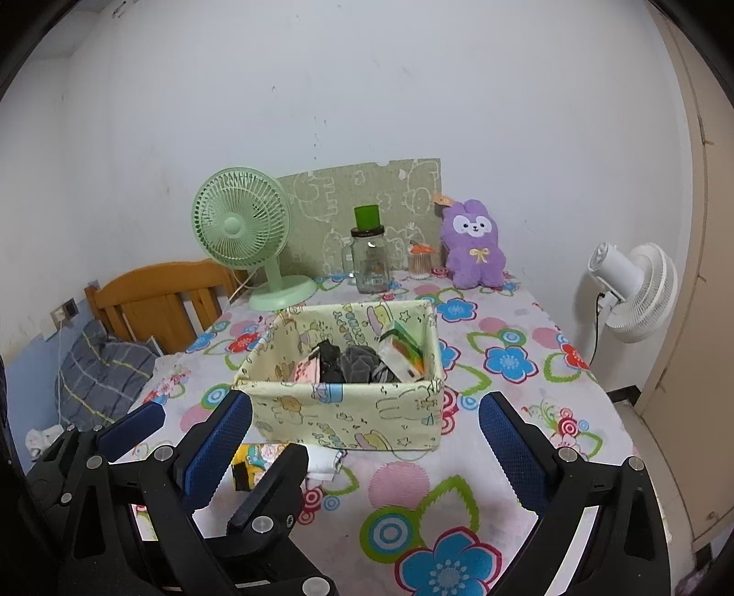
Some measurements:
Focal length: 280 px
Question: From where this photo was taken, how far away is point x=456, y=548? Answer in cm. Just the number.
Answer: 16.5

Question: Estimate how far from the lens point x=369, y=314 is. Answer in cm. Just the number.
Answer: 36.1

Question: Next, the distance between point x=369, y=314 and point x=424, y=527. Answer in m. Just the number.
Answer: 0.255

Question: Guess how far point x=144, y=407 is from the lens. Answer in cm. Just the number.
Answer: 12.7

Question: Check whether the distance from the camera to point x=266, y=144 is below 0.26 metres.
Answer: no

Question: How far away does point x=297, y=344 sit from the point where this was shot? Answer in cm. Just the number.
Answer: 38.3

